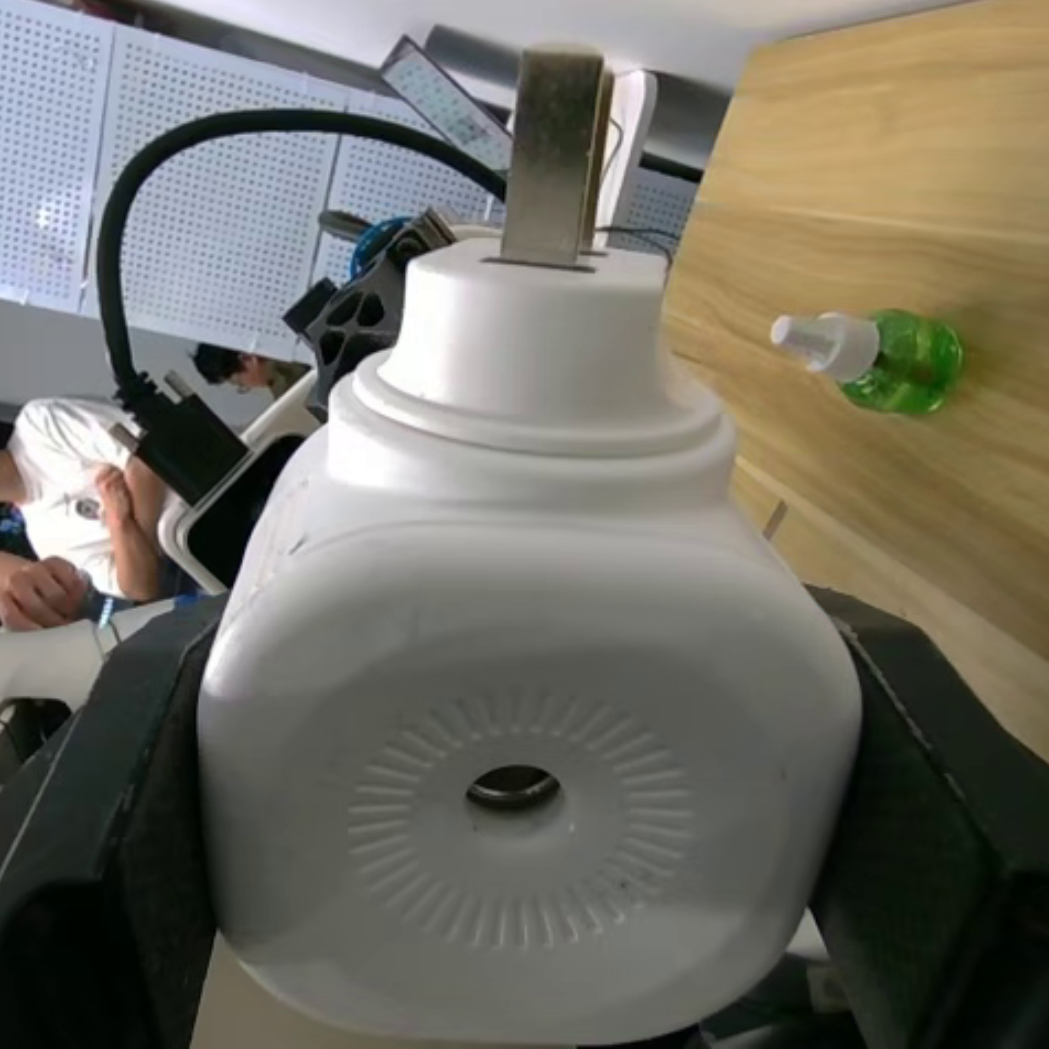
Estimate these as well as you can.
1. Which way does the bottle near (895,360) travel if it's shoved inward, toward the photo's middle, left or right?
left
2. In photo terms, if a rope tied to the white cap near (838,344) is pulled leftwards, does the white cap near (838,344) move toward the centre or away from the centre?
toward the centre
